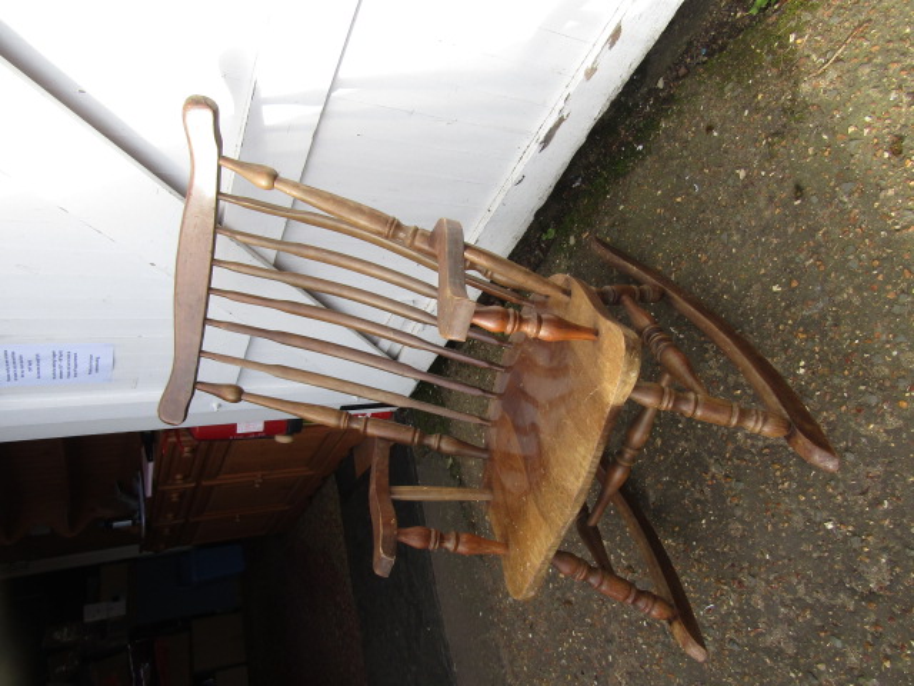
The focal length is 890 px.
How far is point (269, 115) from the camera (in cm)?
127.9
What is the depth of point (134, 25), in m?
1.136
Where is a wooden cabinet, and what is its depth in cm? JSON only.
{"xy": [236, 483], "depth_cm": 270.3}
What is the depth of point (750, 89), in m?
1.406
